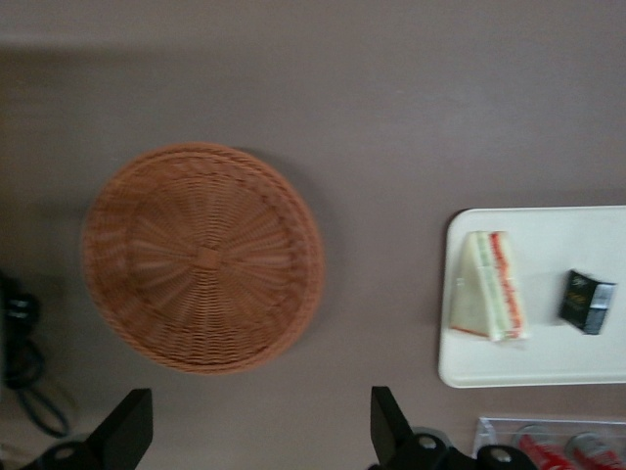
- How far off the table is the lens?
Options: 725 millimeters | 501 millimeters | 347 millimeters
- 501 millimeters
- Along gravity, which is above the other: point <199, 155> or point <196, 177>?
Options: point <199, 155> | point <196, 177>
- point <199, 155>
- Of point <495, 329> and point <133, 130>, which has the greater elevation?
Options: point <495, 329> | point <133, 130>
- point <495, 329>
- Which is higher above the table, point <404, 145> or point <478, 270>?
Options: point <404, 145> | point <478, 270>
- point <478, 270>
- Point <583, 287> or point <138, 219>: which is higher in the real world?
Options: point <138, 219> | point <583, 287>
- point <583, 287>
